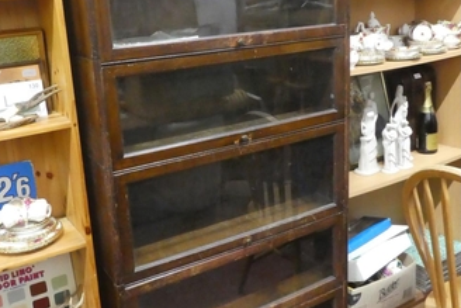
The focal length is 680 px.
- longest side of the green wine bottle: 0.33 metres
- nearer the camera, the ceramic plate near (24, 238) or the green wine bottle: the ceramic plate
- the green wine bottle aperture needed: 0.09 metres
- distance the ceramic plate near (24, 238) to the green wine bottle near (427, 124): 1.91 metres
